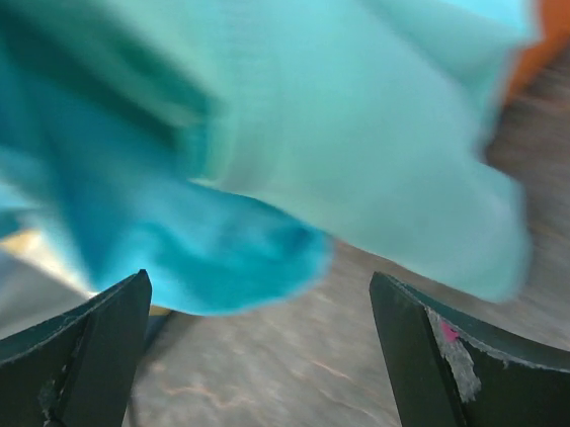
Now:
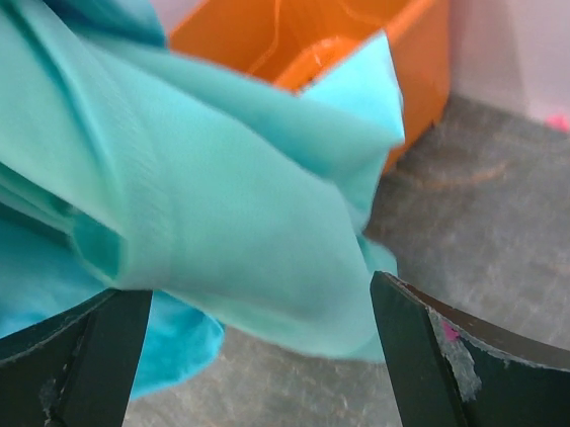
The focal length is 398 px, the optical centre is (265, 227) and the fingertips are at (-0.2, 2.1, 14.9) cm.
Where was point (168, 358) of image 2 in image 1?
[272, 276]
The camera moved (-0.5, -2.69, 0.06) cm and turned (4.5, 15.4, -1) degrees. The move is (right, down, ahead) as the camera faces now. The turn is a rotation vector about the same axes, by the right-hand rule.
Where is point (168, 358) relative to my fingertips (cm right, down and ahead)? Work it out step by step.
Match in image 1: (272, 276)
Lens distortion: small
Corrected for the turn = (272, 276) rotated by (-4.5, -15.4, 1) degrees = (161, 310)
Disparity in y = 310 − 358 = -48 px
Pixels from centre = 310 − 227 = 83 px
Depth = (focal length × move down − pixels from centre × move ahead) / disparity = (398 × (-2.69) − 83 × 0.06) / (-48) = (-1070.62 − 4.98) / (-48) = -1075.6 / (-48) = 22.4 cm
Right of the camera = (x − centre x) × depth / focal length = (168 − 265) × 22.4 / 398 = -5.5 cm
Down from the camera = (y − centre y) × depth / focal length = (358 − 227) × 22.4 / 398 = 7.4 cm
Offset = (right, down, depth) − fingertips = (-5.5, 7.4, 22.4) − (-0.2, 2.1, 14.9) = (-5.3, 5.3, 7.5) cm
Between the fingers? no
